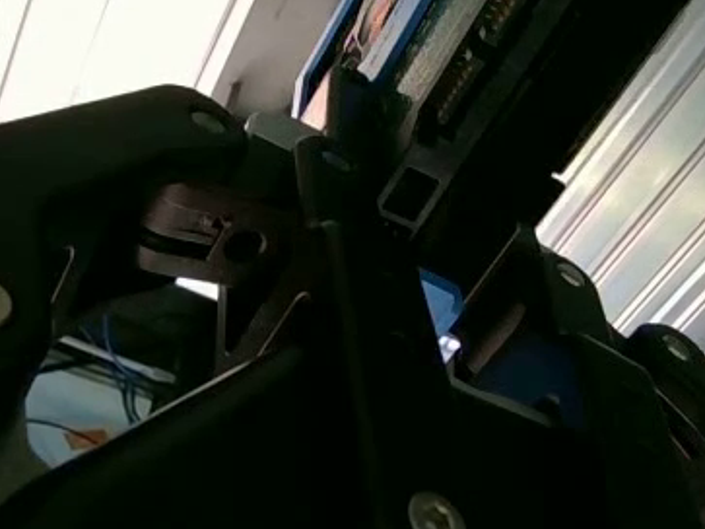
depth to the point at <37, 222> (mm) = 82
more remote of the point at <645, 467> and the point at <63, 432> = point at <63, 432>
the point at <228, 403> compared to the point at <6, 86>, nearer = point at <228, 403>
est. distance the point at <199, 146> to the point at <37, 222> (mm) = 29
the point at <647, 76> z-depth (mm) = 447
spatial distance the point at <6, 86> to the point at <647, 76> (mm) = 382
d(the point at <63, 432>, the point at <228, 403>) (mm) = 1635
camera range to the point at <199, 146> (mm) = 106
